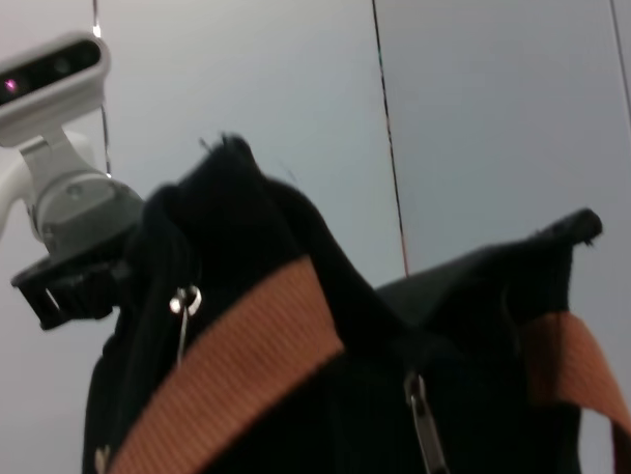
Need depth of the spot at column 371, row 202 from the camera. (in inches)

The depth is 37.7in.

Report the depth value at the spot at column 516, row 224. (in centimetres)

Close to 75.8cm.

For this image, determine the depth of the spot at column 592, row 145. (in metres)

The depth is 0.658m.

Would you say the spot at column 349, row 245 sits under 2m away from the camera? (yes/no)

yes

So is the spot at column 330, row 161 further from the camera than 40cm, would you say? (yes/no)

yes

